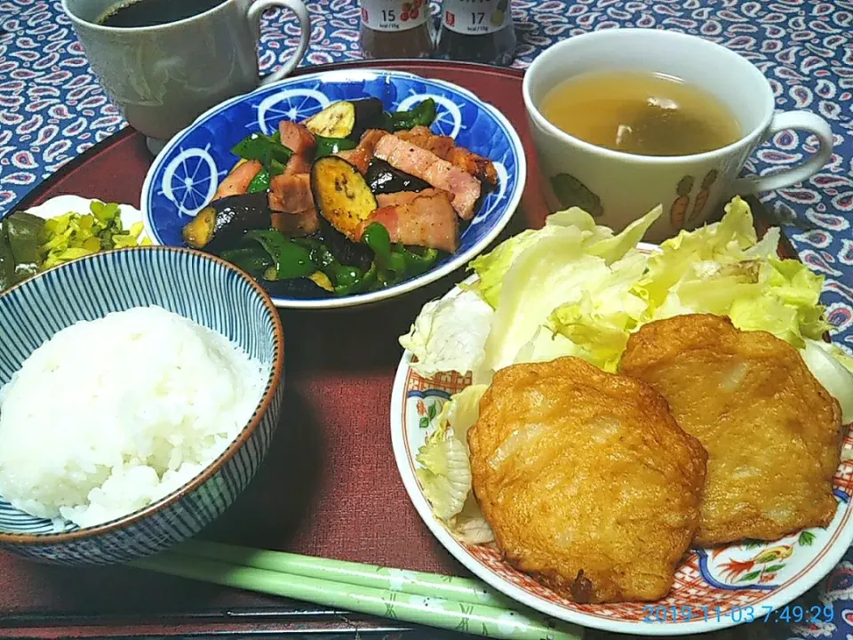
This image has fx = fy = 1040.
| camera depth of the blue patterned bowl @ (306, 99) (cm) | 53.1 |
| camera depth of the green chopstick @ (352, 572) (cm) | 36.0 |
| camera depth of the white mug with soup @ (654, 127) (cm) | 47.6 |
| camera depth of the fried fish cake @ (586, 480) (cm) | 33.7 |
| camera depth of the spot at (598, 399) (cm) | 34.9 |
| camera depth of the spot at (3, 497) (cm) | 37.6 |
